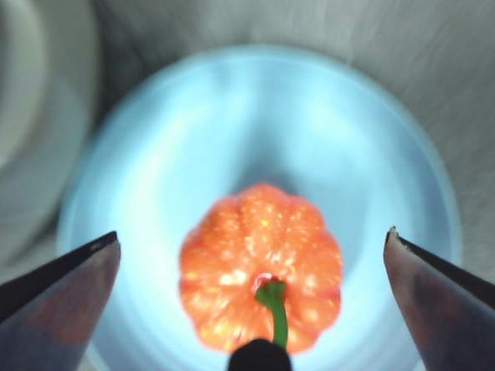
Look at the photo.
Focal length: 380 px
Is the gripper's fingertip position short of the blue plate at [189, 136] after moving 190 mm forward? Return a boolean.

false

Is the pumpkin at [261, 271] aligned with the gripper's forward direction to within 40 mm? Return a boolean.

true

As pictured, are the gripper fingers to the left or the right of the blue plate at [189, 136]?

right

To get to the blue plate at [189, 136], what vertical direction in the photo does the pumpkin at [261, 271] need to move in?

up

